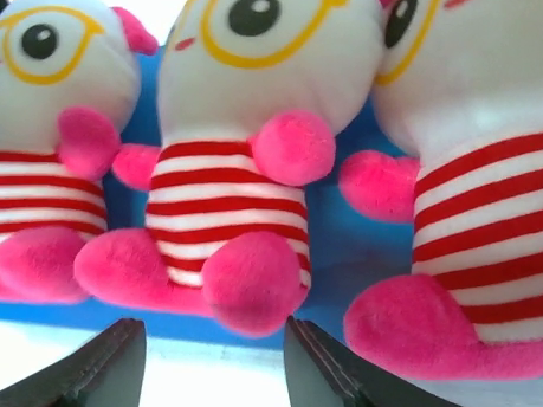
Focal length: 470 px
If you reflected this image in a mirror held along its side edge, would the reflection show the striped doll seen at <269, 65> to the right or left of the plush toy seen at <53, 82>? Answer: Left
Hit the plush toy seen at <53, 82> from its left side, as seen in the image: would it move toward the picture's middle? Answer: Yes
